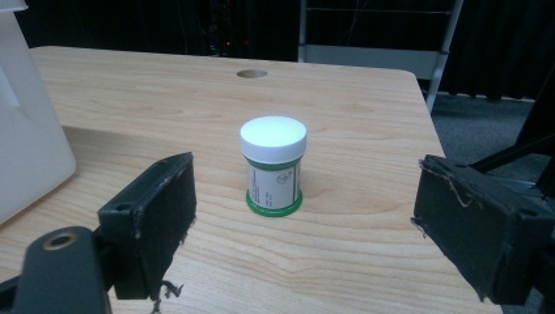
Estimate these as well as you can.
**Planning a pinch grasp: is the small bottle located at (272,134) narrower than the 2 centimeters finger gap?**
Nope.

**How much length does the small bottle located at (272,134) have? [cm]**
6.3

